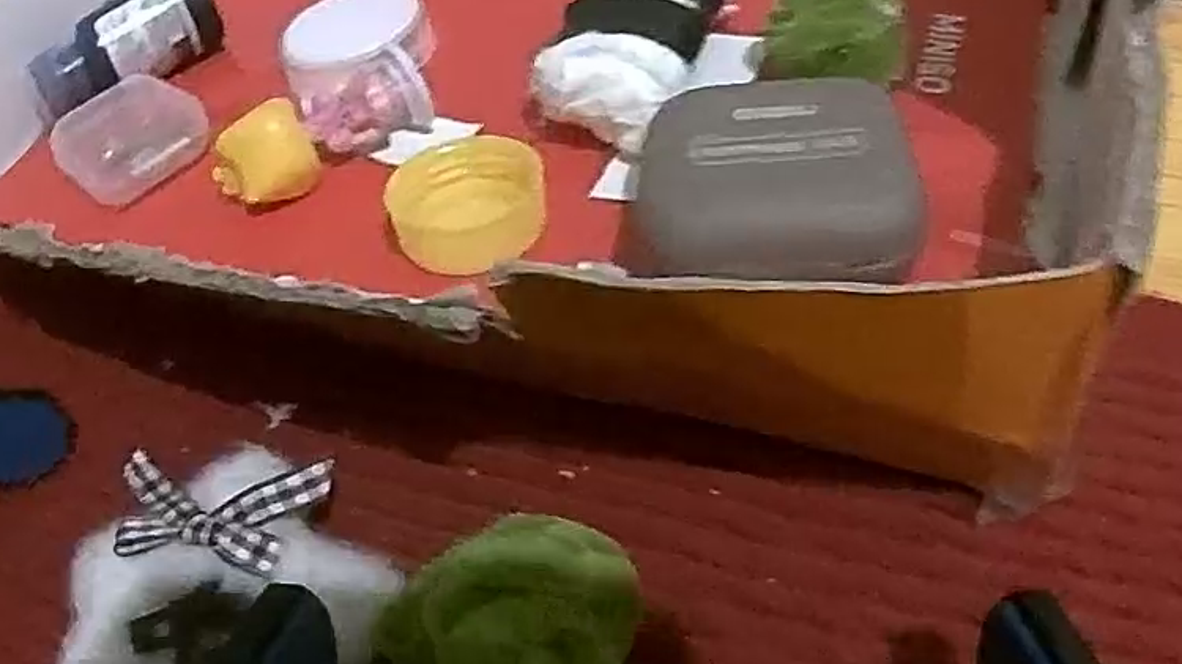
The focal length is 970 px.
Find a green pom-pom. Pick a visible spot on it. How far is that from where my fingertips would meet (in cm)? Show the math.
Where the fingertips would meet: pixel (660, 607), depth ≈ 12.9 cm
Green pom-pom: pixel (514, 633), depth ≈ 11.2 cm
Forward = object depth - fingertip depth = 11.2 - 12.9 = -1.7 cm
Right of the fingertips ≈ -1.8 cm
Down from the fingertips ≈ -0.1 cm
Straight-line distance = sqrt(forward^2 + right^2 + down^2) = sqrt((-1.7)^2 + (-1.8)^2 + (-0.1)^2) = 2.5 cm
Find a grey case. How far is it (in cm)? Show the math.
Location: (758, 177)
Edges: (637, 180), (919, 180)
Size in pixels = 919 - 637 = 282 px
Physical size ≈ 4.6 cm
Depth = focal length * physical size / size in pixels = 970 * 4.6 / 282 = 15.8 cm
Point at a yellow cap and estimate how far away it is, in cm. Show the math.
Location: (470, 199)
Edges: (396, 232), (542, 178)
Size in pixels = sqrt((542 - 396)^2 + (232 - 178)^2) = 156 px
Physical size ≈ 2.9 cm
Depth = focal length * physical size / size in pixels = 970 * 2.9 / 156 = 18.0 cm
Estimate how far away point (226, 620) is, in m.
0.132
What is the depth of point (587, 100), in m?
0.191
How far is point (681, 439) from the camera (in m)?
0.157
